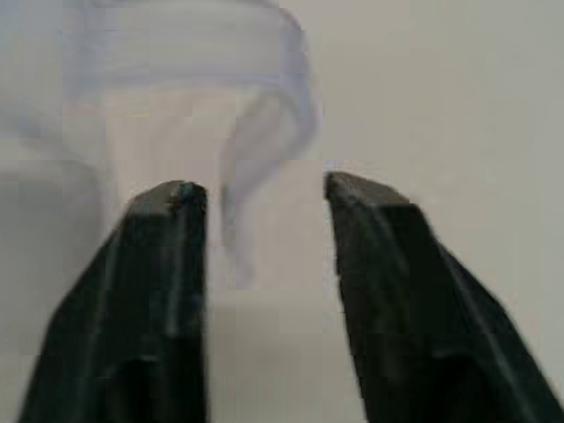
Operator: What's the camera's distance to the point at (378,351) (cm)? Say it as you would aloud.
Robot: Seven centimetres.
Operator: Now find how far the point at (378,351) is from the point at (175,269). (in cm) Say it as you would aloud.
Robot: Three centimetres.
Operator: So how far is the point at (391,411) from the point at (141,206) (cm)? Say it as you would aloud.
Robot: Four centimetres.
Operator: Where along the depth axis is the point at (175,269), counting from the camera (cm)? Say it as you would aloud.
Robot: Six centimetres.
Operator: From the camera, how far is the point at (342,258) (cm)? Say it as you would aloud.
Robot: Nine centimetres.
